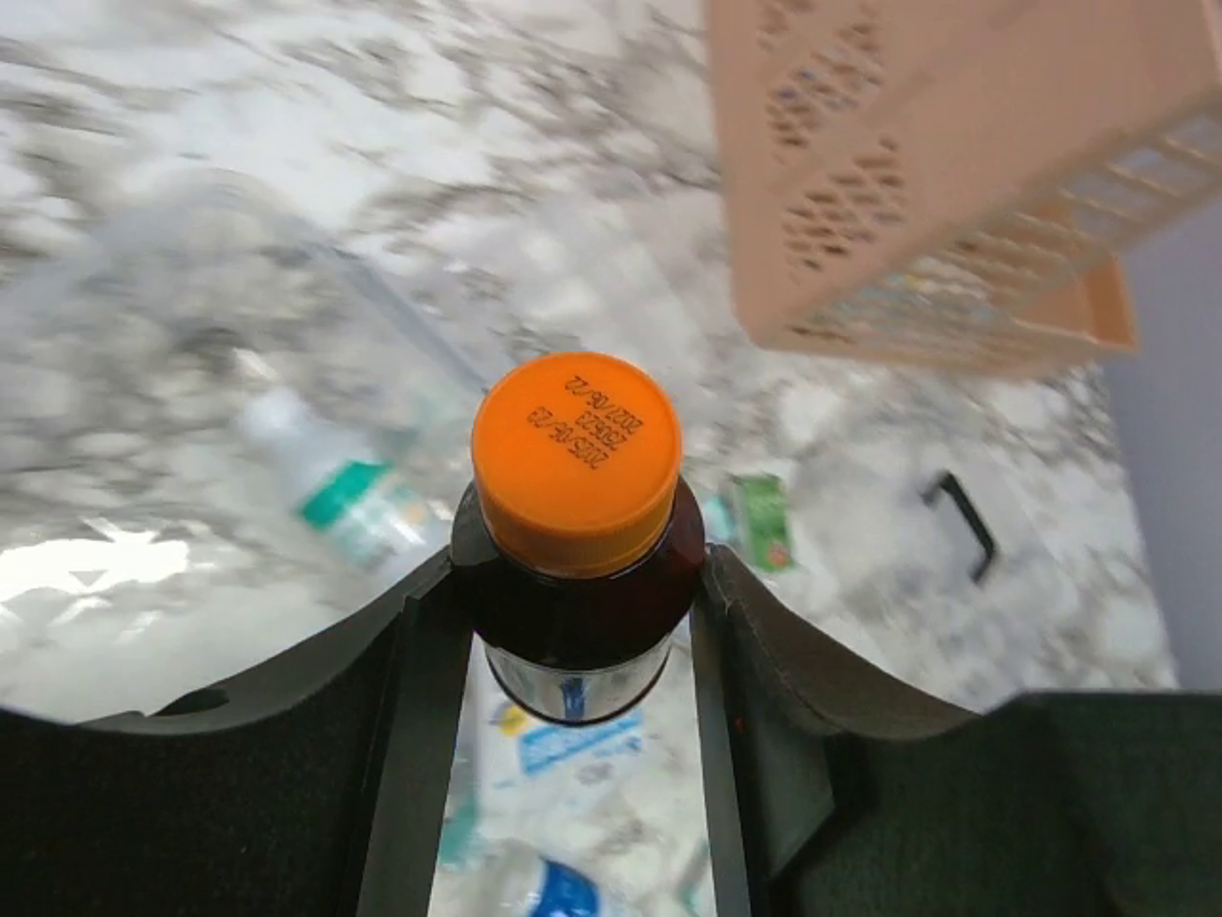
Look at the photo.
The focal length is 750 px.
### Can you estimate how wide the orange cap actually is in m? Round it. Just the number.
0.03

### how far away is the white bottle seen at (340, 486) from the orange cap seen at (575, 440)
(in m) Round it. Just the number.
0.24

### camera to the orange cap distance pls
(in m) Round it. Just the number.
0.10

